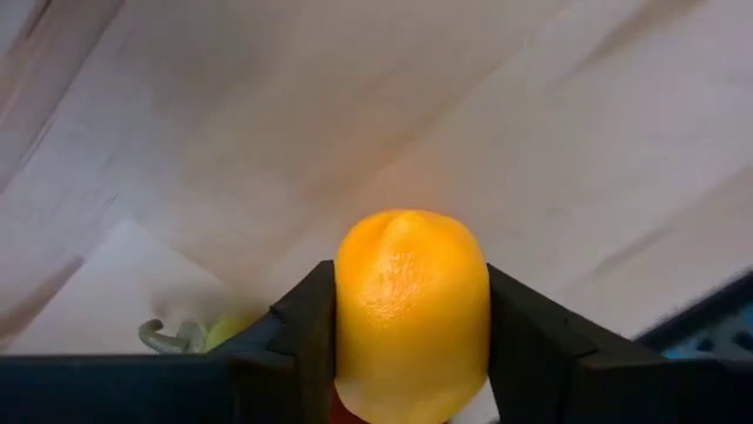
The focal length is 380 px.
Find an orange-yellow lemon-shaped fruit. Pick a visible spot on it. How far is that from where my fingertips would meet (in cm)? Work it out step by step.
Where the fingertips would meet: at (414, 282), depth ≈ 11.0 cm
Orange-yellow lemon-shaped fruit: at (412, 275), depth ≈ 8.3 cm
Ahead = object depth - fingertip depth = 8.3 - 11.0 = -2.7 cm
Right of the fingertips ≈ -0.3 cm
Down from the fingertips ≈ -0.6 cm
Total distance = √(ahead² + right² + down²) = √((-2.7)² + (-0.3)² + (-0.6)²) = 2.8 cm
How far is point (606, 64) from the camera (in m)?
0.108
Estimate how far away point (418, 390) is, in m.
0.085
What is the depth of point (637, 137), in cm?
12.0
